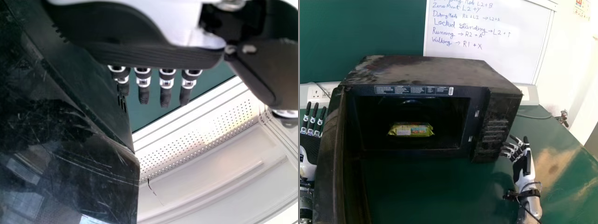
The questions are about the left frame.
The point at [18, 167] to the point at [63, 210], how far (m)?
Answer:
approximately 0.039 metres
What's the camera's distance to the point at [40, 202] (m)?
Answer:
approximately 0.084 metres
Checking: how far is the point at [29, 215] from my camera right now (m)?
Answer:
approximately 0.074 metres
Let me know the depth of the point at [35, 211]. I need it in m.
Answer:
approximately 0.079 metres
Please tell me the depth of the point at [63, 210] as seen from the camera. I need it in m.
Answer:
approximately 0.095 metres
Is the point at [18, 167] nearer than 0.12 metres to the camera or not? Yes or no?
Answer:
yes
Please give distance of the point at [45, 206] from the point at [40, 202]. I need it in m.
Answer:
approximately 0.004 metres
Estimate the true distance between the point at [63, 206] and the point at [29, 215]. I need it in m.
Answer:
approximately 0.025 metres
